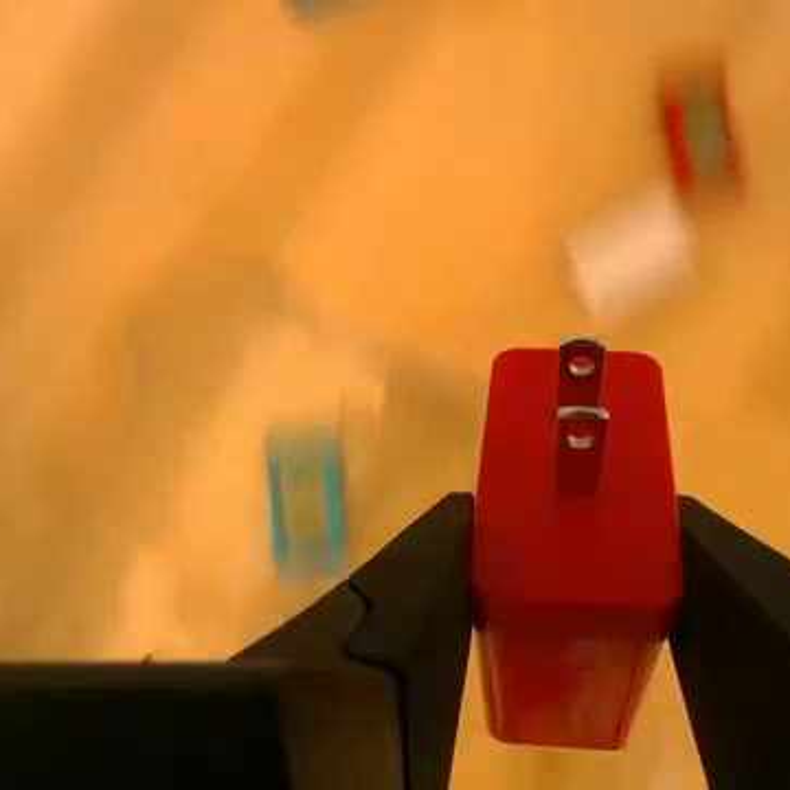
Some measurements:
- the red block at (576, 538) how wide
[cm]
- Probably around 2.6cm.
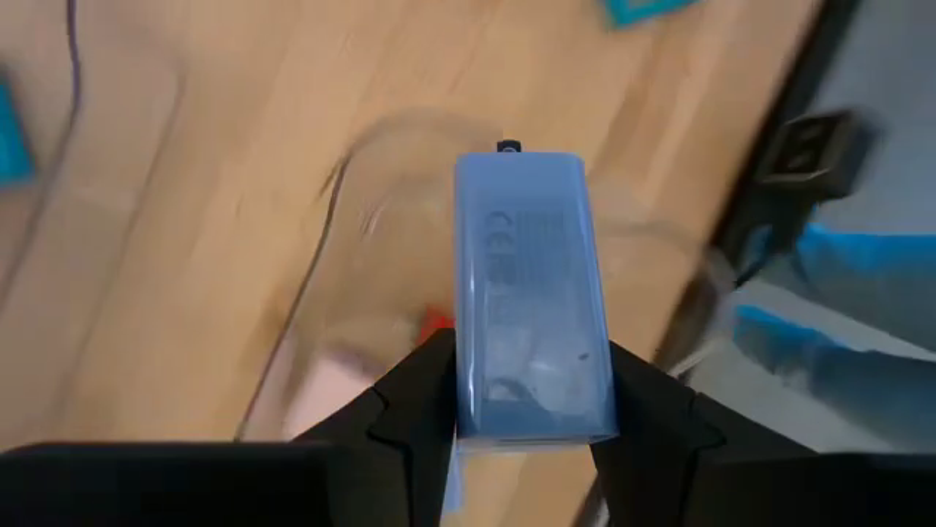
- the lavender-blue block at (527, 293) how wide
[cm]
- Probably around 2.7cm.
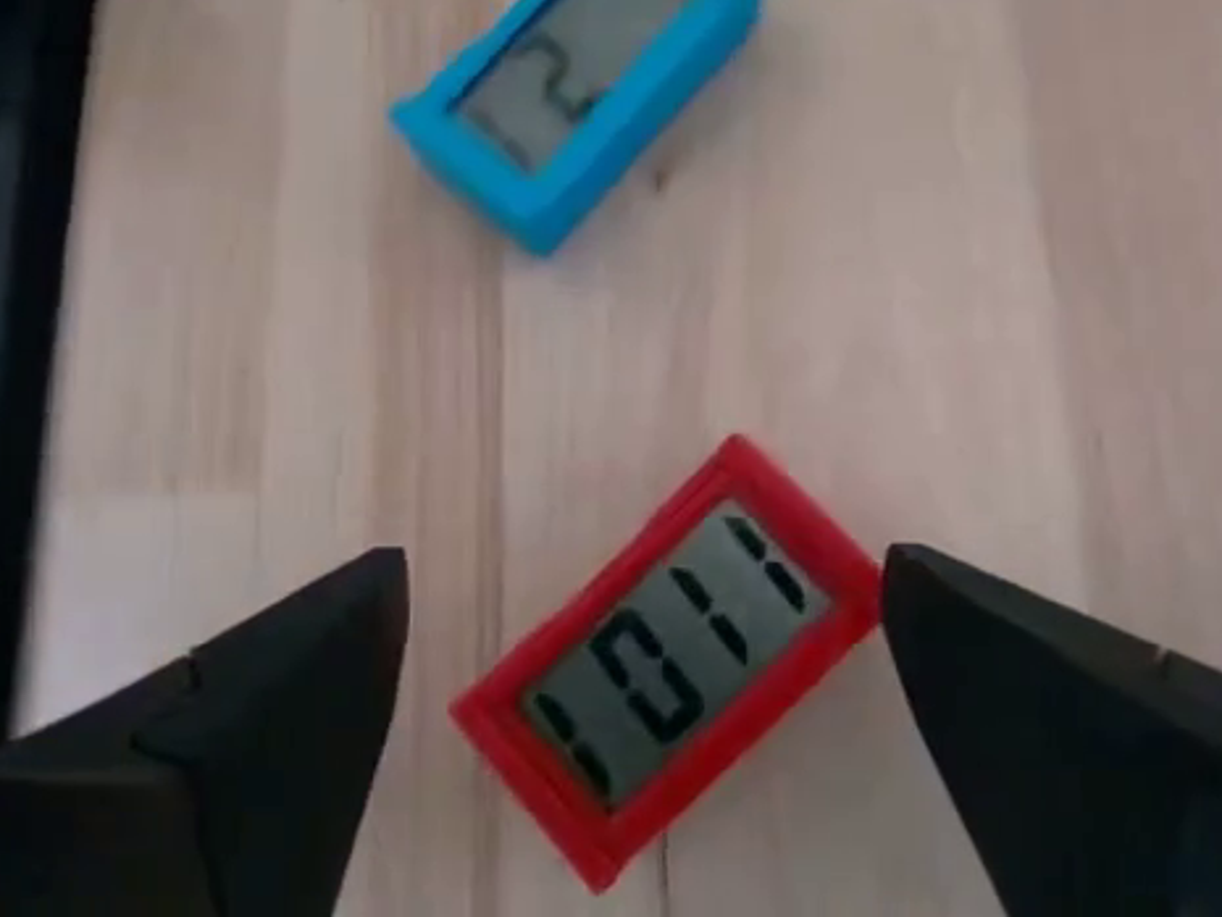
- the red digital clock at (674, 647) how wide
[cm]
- Probably around 3.3cm.
